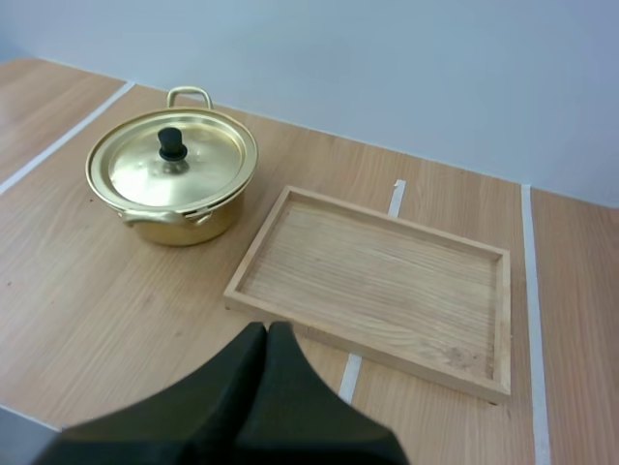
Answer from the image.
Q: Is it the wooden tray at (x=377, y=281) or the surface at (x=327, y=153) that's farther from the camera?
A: the surface at (x=327, y=153)
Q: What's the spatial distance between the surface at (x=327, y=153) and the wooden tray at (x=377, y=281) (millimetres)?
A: approx. 216 millimetres
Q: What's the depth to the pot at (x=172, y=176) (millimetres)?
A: approx. 365 millimetres
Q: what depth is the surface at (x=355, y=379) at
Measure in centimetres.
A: approx. 32.8 centimetres
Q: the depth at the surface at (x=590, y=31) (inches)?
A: approx. 14.2 inches
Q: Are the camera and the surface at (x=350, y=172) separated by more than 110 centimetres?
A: nope
